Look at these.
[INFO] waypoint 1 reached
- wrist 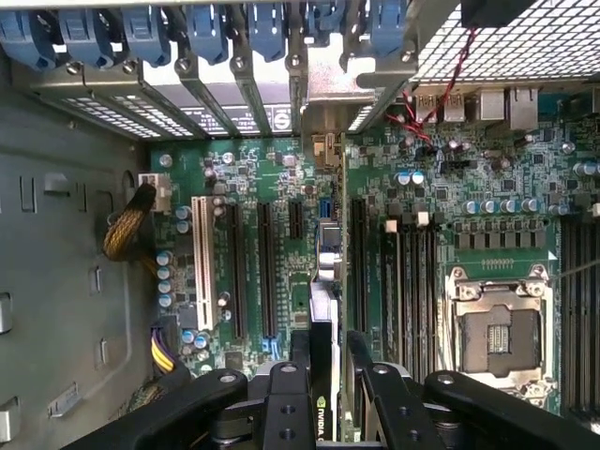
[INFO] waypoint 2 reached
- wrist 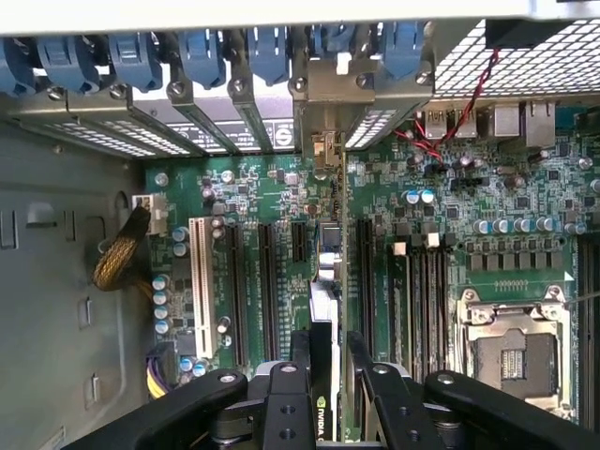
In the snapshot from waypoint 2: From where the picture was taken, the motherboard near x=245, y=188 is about 9.1 inches away.
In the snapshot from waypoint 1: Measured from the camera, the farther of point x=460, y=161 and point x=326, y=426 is point x=460, y=161.
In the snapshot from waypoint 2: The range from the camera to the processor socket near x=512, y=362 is 9.4 inches.
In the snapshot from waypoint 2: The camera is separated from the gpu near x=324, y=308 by 6.0 inches.
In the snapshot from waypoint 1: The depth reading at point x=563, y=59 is 7.0 inches.
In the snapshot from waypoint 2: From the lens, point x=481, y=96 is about 7.6 inches away.
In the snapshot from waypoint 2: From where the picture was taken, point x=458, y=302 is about 9.3 inches away.
